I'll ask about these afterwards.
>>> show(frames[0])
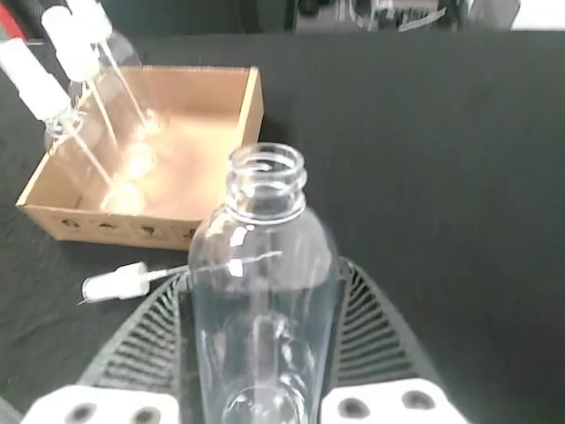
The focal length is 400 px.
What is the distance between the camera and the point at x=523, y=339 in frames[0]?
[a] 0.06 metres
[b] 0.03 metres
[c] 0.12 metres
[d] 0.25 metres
d
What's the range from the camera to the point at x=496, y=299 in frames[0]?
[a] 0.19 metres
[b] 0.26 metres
b
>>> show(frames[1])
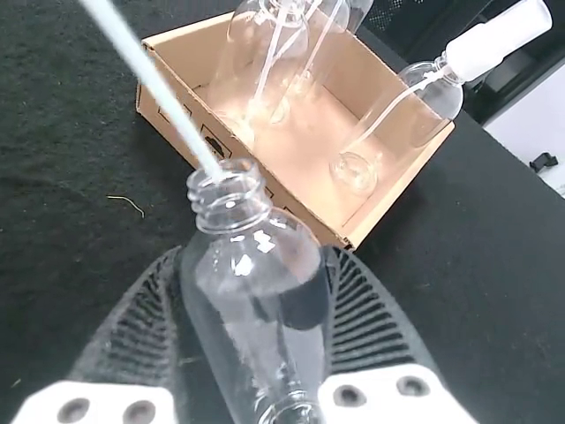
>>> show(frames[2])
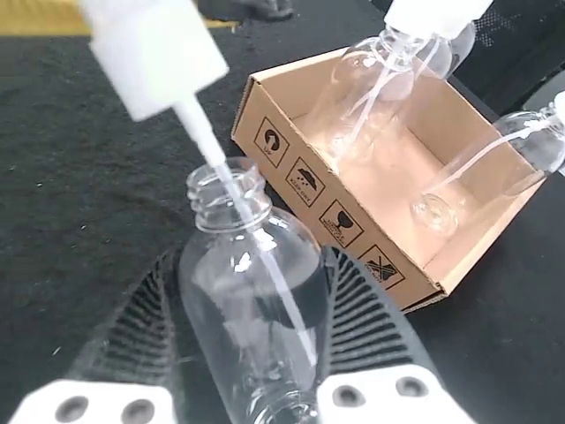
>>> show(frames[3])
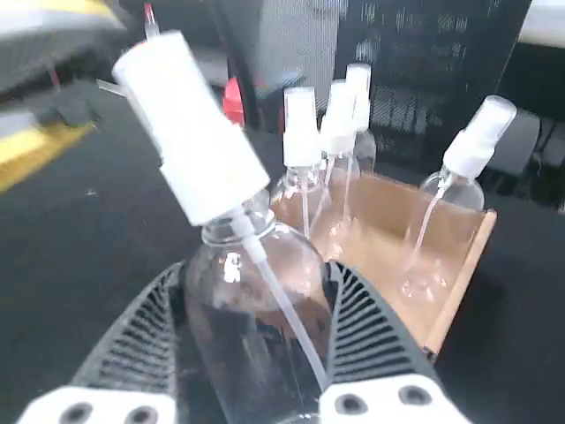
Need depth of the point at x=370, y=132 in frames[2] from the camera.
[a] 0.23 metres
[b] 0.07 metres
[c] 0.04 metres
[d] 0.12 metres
a
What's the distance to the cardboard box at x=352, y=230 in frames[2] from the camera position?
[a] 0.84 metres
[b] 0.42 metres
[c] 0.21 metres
c
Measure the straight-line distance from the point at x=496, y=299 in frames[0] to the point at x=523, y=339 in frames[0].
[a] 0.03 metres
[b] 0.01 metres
a
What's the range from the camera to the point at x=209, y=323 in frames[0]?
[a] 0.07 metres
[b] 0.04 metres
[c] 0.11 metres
c
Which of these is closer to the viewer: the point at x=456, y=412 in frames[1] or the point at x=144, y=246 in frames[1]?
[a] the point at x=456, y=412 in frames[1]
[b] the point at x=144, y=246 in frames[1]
a
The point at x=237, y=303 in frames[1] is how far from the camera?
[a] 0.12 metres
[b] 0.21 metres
a
